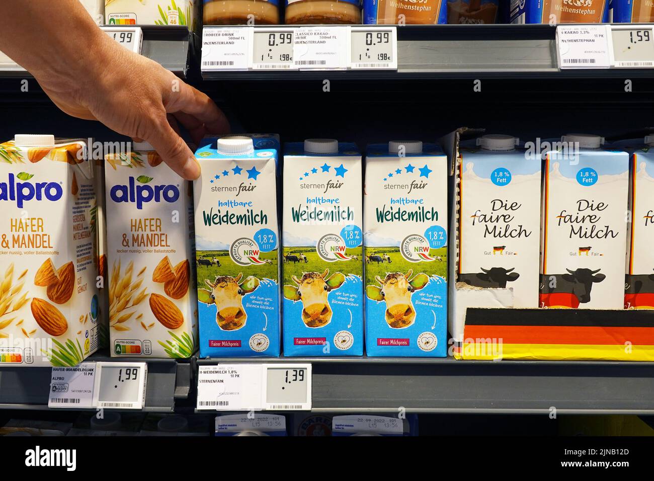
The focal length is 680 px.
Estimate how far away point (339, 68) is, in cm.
58.3
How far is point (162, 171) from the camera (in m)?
0.612
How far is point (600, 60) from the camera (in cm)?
58.0
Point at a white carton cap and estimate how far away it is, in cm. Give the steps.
Pixel: (34, 140)
Edge pixels: (13, 139), (54, 141)
Span in the image = sqrt((54 - 13)^2 + (141 - 139)^2) = 41 px
Real span: about 3.6 cm
Distance = focal length * real span / span in the image = 680 * 3.6 / 41 = 59.7 cm
